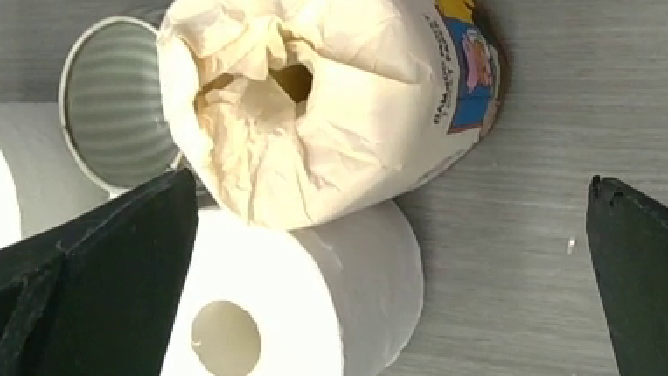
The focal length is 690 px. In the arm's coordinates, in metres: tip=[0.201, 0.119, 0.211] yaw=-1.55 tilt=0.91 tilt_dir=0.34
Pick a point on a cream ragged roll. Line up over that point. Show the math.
Cream ragged roll: pixel (319, 81)
Where the gripper would land: (547, 132)
Gap right in the picture ≈ -0.060 m
Gap up in the picture ≈ 0.024 m
Picture right, in the arm's axes = (cos(yaw), sin(yaw)) = (cos(-1.55), sin(-1.55)) = (0.021, -1.000)
Picture up, in the arm's axes = (-sin(yaw), cos(yaw)) = (1.000, 0.021)
Move = gap right × picture right + gap up × picture up = -0.060 × (0.021, -1.000) + 0.024 × (1.000, 0.021) = (0.023, 0.061) m
Goal = tip + move = (0.201, 0.119) + (0.023, 0.061) = (0.224, 0.180) m
Distance to move = √(0.023² + 0.061²) = 0.065 m
Lined up already (within 0.02 m)? 0.065 ≥ 0.02, so no
